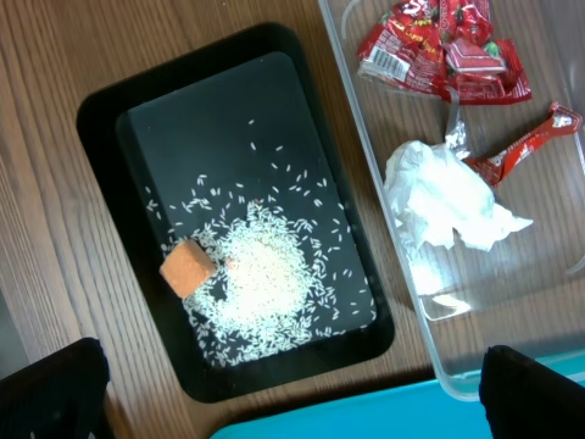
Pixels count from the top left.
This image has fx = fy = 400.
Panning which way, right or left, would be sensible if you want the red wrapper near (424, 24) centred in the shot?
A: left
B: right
B

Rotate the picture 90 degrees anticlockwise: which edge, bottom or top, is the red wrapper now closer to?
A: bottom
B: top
B

